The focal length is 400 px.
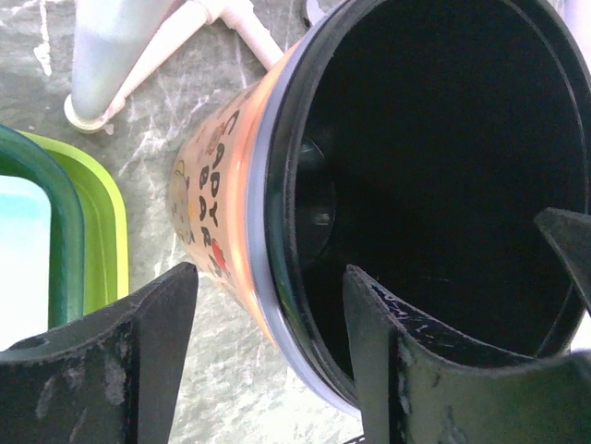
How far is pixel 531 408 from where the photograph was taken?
0.040 meters

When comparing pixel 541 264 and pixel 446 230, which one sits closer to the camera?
pixel 541 264

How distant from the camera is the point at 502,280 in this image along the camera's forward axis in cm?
29.5

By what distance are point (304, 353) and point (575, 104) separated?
0.234 metres

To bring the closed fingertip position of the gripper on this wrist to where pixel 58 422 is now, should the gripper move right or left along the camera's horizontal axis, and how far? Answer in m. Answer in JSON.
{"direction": "left", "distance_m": 0.027}

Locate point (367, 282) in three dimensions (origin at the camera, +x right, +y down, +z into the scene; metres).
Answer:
(0.021, 0.018, 0.120)

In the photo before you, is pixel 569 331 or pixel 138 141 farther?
pixel 138 141

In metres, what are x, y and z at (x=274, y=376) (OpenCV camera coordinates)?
(-0.026, 0.193, 0.494)

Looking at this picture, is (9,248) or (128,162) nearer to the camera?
(9,248)

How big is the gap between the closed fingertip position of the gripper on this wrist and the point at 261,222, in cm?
1.9

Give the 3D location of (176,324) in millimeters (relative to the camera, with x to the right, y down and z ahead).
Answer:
(-35, 30, 117)

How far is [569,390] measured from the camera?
3.5cm

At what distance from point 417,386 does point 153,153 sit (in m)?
0.388

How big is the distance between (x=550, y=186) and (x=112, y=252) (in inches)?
13.20

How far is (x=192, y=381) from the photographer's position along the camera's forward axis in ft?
1.449

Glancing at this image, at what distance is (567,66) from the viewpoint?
0.243 m

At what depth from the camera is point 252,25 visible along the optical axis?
1.368 ft

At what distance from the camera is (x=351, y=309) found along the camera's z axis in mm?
125

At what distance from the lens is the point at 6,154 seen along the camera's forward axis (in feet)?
0.864

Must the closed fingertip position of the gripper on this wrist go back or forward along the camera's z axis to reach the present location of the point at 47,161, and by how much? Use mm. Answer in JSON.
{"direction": "forward", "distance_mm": 126}

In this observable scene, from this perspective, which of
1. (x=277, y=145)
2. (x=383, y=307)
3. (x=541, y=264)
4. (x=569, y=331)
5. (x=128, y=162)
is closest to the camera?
(x=383, y=307)

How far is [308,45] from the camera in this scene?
161 mm

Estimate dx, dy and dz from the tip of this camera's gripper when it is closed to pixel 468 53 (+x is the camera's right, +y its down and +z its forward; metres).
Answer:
(0.122, -0.127, 0.110)

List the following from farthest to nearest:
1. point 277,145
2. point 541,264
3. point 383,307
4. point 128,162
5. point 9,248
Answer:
point 128,162 > point 9,248 > point 541,264 > point 277,145 > point 383,307

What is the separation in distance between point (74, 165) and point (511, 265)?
0.337 m

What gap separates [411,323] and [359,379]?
3.2cm

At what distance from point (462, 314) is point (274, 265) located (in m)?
0.203
